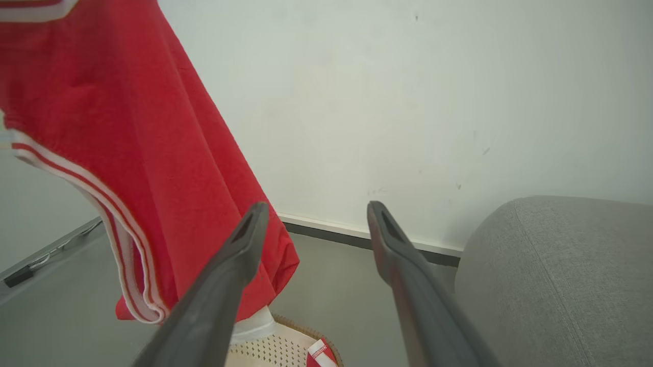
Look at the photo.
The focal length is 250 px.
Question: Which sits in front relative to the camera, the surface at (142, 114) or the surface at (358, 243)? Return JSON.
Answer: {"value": "surface at (142, 114)"}

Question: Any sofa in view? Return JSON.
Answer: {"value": true}

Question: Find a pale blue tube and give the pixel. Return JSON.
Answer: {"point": null}

